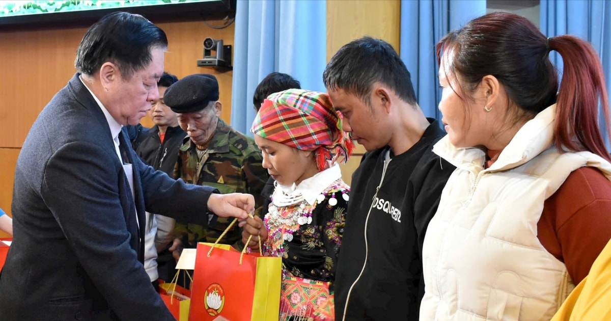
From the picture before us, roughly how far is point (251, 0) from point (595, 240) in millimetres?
2737

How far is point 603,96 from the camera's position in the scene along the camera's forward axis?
1011 mm

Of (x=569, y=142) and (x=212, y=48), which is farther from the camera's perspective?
(x=212, y=48)

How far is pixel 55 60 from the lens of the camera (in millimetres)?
4367

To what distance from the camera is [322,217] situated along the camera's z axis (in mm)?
1705

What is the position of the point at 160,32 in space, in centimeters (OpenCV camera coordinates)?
(-47, -41, 163)

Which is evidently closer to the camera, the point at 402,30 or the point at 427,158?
the point at 427,158

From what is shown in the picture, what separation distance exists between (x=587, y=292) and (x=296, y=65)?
2.36 meters

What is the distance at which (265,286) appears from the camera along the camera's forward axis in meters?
1.58

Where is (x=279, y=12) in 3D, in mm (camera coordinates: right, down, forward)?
(-162, -913, 3137)

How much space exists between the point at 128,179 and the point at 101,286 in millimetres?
364

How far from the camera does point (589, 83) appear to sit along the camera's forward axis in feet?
3.24

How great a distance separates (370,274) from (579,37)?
77 centimetres

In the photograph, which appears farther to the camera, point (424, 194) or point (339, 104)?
point (339, 104)

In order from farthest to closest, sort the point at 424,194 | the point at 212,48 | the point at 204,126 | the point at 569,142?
the point at 212,48 → the point at 204,126 → the point at 424,194 → the point at 569,142

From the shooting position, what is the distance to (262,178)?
7.58 ft

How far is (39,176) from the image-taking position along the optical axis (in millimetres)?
1368

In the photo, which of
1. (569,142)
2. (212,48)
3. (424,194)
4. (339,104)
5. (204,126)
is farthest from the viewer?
(212,48)

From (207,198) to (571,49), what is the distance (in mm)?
1338

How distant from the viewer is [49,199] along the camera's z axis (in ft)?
4.46

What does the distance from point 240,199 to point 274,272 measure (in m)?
0.36

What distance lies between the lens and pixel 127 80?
156cm

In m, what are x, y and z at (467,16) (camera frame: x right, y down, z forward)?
(0.85, -0.76, 2.66)
